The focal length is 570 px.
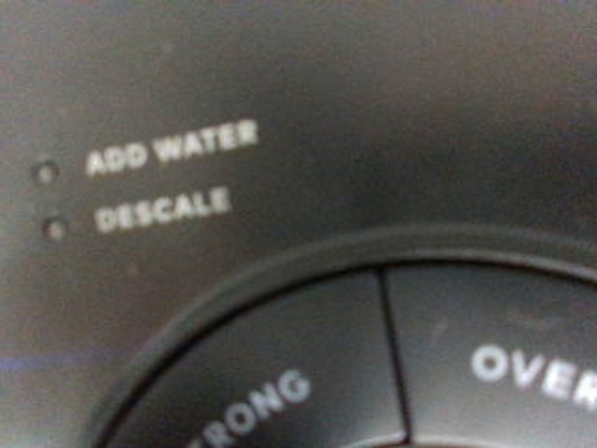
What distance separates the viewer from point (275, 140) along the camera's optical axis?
0.144 ft

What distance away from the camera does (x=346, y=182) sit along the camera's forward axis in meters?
0.043

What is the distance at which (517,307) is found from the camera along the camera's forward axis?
0.040 meters

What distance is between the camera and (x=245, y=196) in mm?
45

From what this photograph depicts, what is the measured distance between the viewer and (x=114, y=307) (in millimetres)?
47

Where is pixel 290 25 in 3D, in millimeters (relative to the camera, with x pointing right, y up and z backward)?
(-1, 15, -43)

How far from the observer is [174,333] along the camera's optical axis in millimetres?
46

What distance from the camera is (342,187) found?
0.043m

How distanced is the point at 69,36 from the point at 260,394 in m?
0.033

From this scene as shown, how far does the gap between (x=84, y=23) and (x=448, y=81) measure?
0.096 ft

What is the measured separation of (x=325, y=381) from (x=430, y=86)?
0.023 metres

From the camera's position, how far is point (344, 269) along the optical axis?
0.043 m

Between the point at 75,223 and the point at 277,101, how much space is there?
20mm

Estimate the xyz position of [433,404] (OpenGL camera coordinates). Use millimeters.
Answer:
(9, -13, -41)

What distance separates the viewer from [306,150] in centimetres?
4.3

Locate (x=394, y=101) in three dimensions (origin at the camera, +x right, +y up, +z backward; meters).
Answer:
(0.006, 0.009, -0.042)

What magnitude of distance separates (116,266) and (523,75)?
0.113 feet

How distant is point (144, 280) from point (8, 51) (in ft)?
0.074
